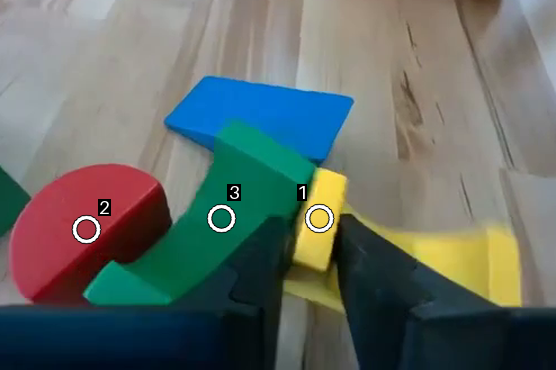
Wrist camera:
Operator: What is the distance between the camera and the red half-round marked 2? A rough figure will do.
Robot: 0.09 m
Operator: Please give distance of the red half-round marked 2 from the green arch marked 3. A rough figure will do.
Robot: 0.03 m
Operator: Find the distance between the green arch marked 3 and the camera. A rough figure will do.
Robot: 0.10 m
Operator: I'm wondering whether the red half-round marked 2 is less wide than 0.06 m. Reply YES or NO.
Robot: YES
